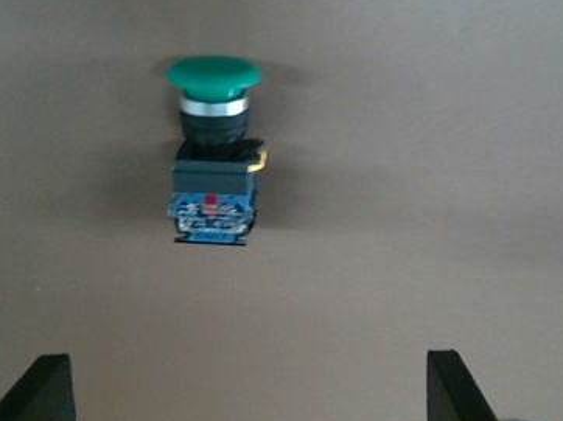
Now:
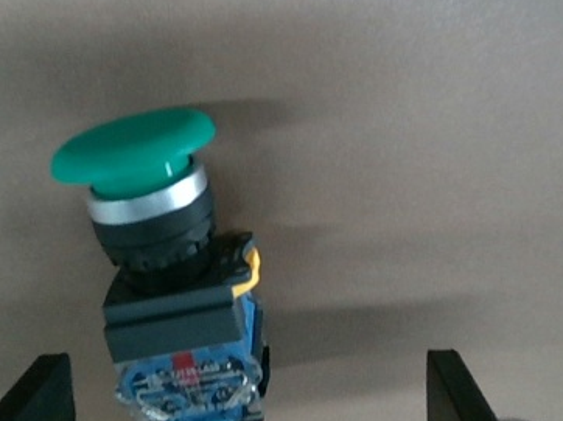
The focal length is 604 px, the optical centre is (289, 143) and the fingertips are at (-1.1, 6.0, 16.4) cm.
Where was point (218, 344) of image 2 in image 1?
[232, 194]
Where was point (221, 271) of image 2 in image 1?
[244, 156]
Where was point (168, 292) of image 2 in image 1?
[212, 160]
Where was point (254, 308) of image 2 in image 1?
[254, 184]
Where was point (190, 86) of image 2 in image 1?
[250, 45]
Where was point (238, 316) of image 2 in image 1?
[247, 182]
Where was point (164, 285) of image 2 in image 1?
[210, 155]
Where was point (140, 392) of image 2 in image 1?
[182, 212]
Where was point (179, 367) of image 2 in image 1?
[208, 202]
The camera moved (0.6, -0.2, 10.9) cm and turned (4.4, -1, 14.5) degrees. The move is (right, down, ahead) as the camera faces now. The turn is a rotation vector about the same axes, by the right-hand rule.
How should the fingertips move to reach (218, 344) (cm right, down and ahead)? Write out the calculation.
Match in image 1: (232, 194)
Lens distortion: small
Without the rotation = (232, 194) rotated by (-4.4, 1, -14.5) degrees = (263, 252)
Shift in y = 252 - 344 = -92 px
Pixels from centre = 252 - 143 = 109 px
Depth = (focal length × move down - pixels from centre × move ahead) / shift = (604 × (-0.2) - 109 × 10.9) / (-92) = (-120.8 - 1188.1) / (-92) = -1308.9 / (-92) = 14.2 cm
Right of the camera = (x - centre x) × depth / focal length = (218 - 289) × 14.2 / 604 = -1.7 cm
Down from the camera = (y - centre y) × depth / focal length = (344 - 143) × 14.2 / 604 = 4.7 cm
From the fingertips = (right, down, depth) - fingertips = (-1.7, 4.7, 14.2) - (-1.1, 6.0, 16.4) = (-0.6, -1.3, -2.2) cm
If I closed now, would that point be between the fingertips? maybe
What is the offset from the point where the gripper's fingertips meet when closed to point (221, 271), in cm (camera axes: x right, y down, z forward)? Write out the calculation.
Match in image 1: (244, 156)
Lens distortion: small
Without the rotation = (244, 156) rotated by (-4.4, 1, -14.5) degrees = (265, 212)
Shift in y = 212 - 271 = -59 px
Pixels from centre = 212 - 143 = 69 px
Depth = (focal length × move down - pixels from centre × move ahead) / shift = (604 × (-0.2) - 69 × 10.9) / (-59) = (-120.8 - 752.1) / (-59) = -872.9 / (-59) = 14.8 cm
Right of the camera = (x - centre x) × depth / focal length = (221 - 289) × 14.8 / 604 = -1.7 cm
Down from the camera = (y - centre y) × depth / focal length = (271 - 143) × 14.8 / 604 = 3.1 cm
From the fingertips = (right, down, depth) - fingertips = (-1.7, 3.1, 14.8) - (-1.1, 6.0, 16.4) = (-0.6, -2.9, -1.6) cm
If I closed now, would that point be between the fingertips? no
